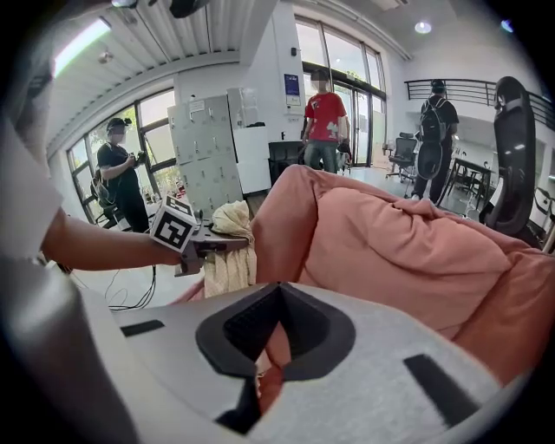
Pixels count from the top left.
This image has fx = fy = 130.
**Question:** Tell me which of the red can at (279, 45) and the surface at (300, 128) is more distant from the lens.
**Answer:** No red can visible

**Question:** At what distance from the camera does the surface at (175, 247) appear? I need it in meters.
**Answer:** 0.19

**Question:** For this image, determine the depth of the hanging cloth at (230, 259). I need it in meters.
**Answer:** 0.27

